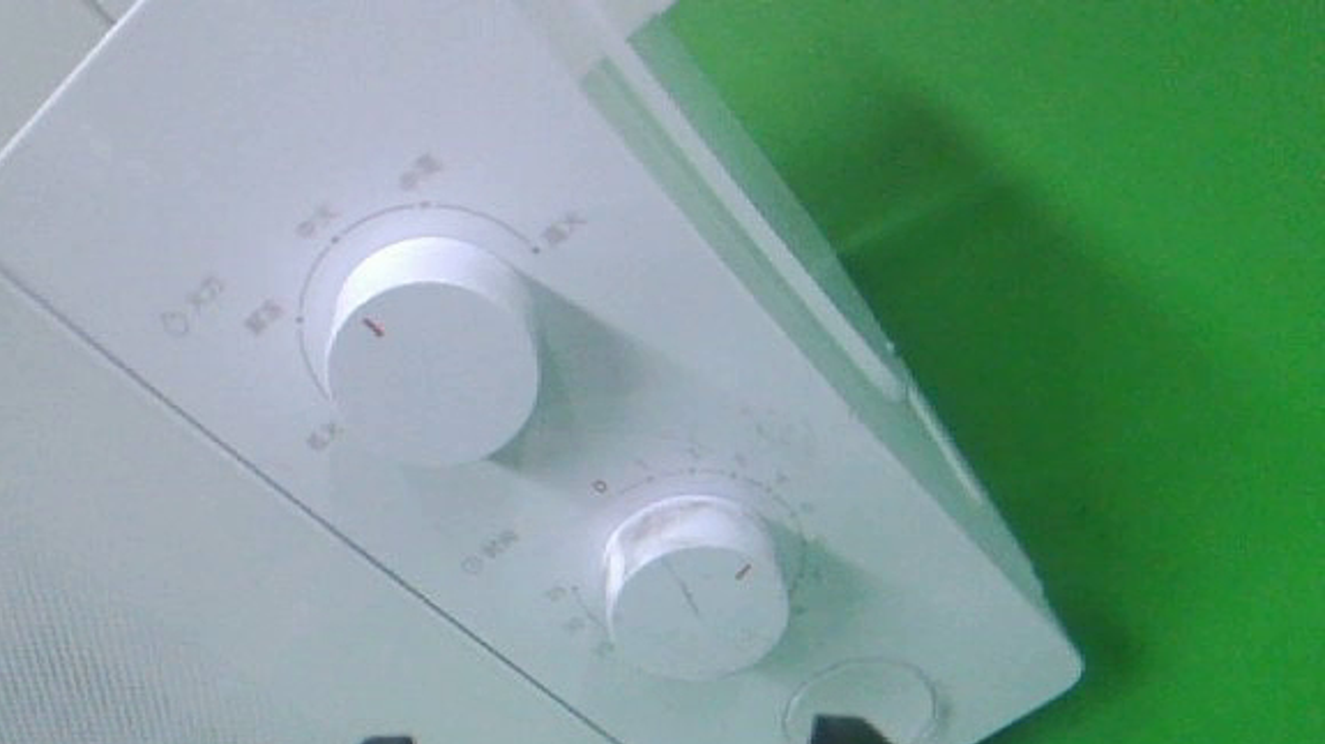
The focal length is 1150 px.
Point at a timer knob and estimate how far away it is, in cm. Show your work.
Pixel: (432, 351)
Endpoints: (433, 238), (433, 466)
Size in the image = 466 − 238 = 228 px
Actual size ≈ 4.0 cm
Depth = focal length × actual size ÷ size in the image = 1150 × 4.0 ÷ 228 = 20.2 cm
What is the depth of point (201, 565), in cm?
23.8
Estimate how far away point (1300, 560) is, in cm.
27.1
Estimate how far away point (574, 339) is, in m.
0.21
